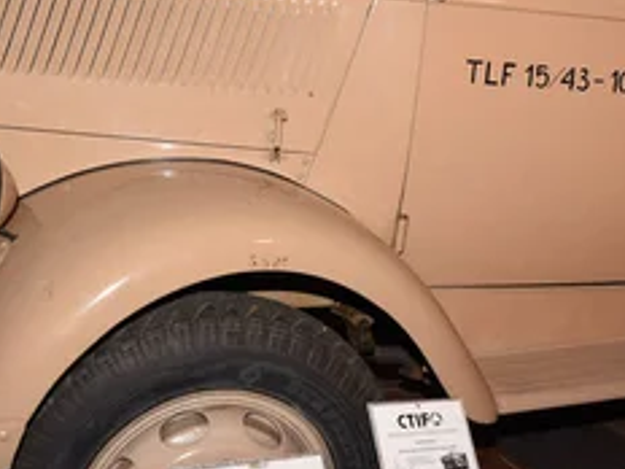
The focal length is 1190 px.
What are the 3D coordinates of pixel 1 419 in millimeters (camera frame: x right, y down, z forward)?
(-602, 357, 2423)

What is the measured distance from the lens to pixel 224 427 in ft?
8.67

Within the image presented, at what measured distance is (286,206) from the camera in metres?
2.64

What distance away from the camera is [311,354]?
8.71 feet

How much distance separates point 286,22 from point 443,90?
16.8 inches

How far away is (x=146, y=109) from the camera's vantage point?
9.12 feet

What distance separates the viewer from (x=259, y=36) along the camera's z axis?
2783 millimetres

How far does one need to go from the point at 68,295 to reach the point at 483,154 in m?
1.14

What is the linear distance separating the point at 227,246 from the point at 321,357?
1.15 ft

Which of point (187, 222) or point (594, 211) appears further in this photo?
point (594, 211)

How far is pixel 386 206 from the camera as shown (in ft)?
9.73

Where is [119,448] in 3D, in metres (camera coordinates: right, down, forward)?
(-0.40, 0.45, 2.60)

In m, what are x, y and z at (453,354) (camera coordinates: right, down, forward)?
(0.33, 0.28, 2.82)

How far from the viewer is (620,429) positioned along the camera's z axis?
14.8 ft

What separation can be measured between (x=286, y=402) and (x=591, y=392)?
36.8 inches

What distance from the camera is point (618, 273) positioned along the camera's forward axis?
3.37 m

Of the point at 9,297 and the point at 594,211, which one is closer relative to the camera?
the point at 9,297

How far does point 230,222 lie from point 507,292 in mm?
1067

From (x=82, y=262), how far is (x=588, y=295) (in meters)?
1.60

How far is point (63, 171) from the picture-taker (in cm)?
278

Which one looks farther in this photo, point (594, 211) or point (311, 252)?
point (594, 211)
